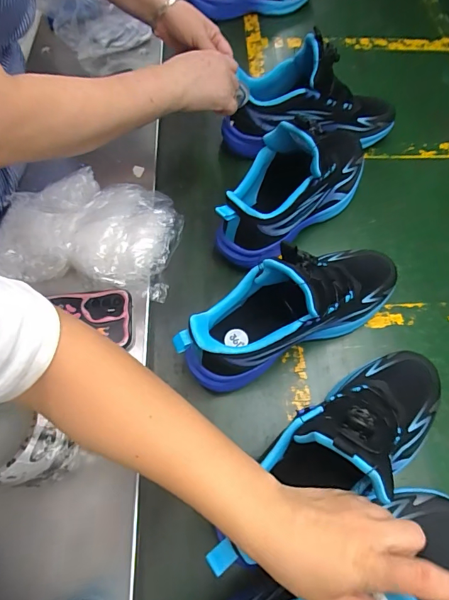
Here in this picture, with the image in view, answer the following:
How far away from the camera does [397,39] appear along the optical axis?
81.3 centimetres

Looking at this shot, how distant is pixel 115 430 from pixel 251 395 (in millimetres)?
241

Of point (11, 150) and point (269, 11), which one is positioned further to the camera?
point (269, 11)

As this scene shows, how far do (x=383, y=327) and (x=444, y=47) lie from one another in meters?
0.705

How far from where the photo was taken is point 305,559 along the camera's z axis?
0.825ft

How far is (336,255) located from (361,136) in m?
0.253

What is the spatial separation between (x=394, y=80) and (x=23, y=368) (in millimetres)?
830

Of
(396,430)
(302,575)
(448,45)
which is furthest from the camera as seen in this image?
(448,45)

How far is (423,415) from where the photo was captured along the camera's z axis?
0.411m

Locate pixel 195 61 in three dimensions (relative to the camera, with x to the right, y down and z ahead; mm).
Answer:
(-34, -281, 450)

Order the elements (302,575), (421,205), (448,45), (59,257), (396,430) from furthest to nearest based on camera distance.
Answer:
(448,45)
(421,205)
(59,257)
(396,430)
(302,575)

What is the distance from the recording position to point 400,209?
589 millimetres

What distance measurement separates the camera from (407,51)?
0.797m

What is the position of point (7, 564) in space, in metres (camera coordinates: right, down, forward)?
(-0.240, 0.293, 0.469)

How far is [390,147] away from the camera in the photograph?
65.4 cm

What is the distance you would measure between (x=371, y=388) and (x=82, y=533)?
1.320 feet

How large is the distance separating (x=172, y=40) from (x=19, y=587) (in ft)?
2.293

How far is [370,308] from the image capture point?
47.6 cm

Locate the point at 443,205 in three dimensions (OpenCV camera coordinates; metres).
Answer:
(0.345, -0.149, 0.596)

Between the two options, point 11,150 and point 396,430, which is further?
point 396,430

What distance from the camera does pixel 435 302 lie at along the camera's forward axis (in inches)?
20.61

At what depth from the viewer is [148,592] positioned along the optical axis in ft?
1.282

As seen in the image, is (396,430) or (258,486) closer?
(258,486)
